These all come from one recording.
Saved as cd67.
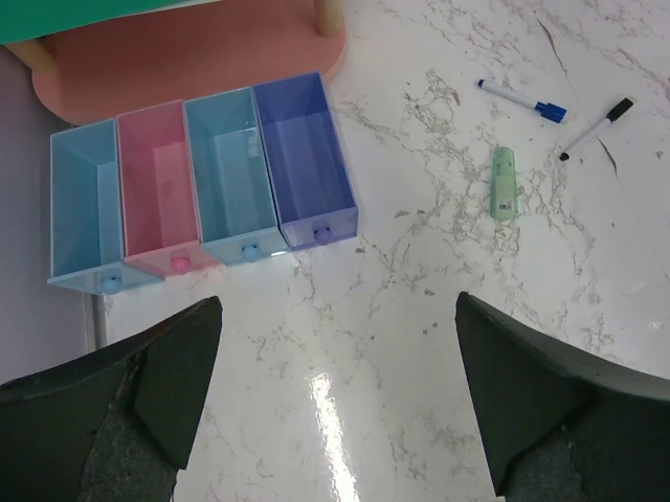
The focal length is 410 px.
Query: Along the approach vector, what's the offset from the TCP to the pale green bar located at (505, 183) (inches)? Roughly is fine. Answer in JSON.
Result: {"answer_in": 10}
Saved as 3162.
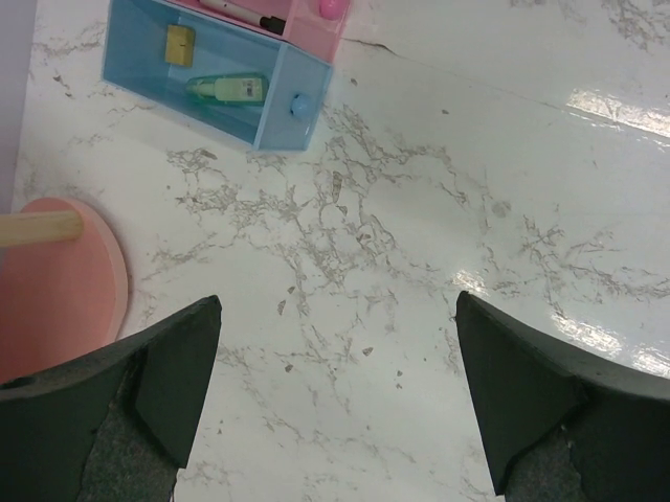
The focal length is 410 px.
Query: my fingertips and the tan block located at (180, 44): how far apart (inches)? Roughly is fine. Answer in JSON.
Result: {"answer_in": 13}
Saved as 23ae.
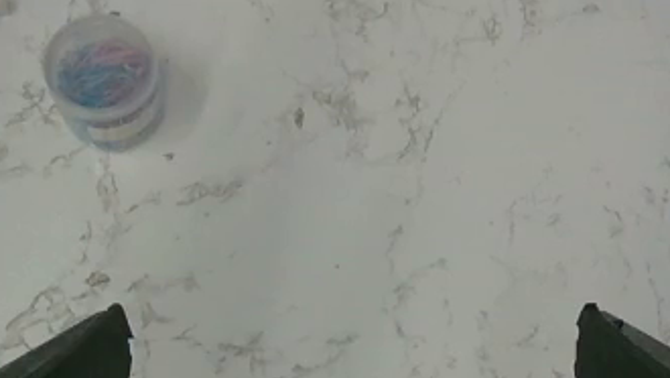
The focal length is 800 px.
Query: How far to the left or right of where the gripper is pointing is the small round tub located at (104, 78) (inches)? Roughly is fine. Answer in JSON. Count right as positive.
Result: {"right_in": -5}
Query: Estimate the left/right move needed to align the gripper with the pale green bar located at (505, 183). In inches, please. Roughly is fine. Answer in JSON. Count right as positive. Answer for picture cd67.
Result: {"right_in": 7}
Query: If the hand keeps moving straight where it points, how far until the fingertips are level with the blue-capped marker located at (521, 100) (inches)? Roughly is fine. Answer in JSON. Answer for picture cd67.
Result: {"answer_in": 14}
